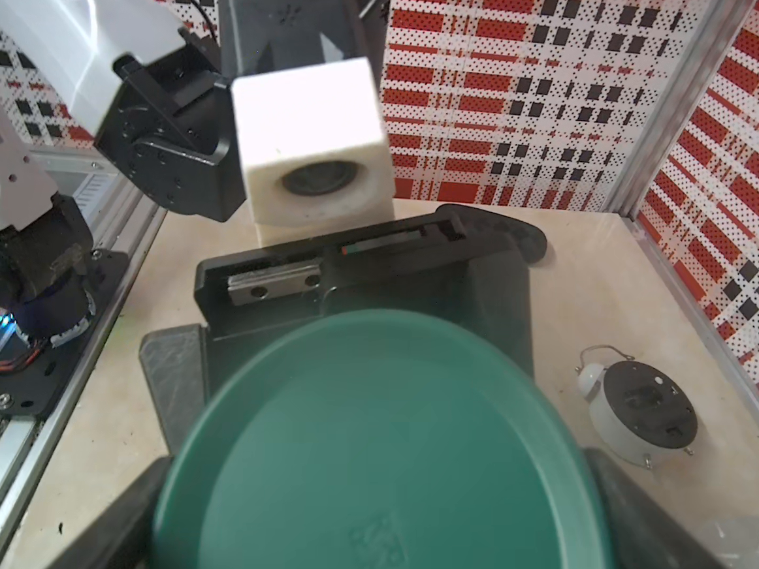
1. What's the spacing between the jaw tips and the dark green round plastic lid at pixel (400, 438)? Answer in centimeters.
about 2.7 cm
